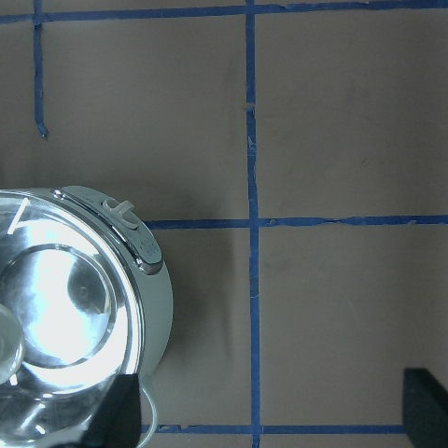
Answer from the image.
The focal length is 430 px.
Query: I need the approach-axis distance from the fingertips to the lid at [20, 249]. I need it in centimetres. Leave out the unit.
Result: 28.7
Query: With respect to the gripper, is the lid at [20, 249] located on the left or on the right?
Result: left
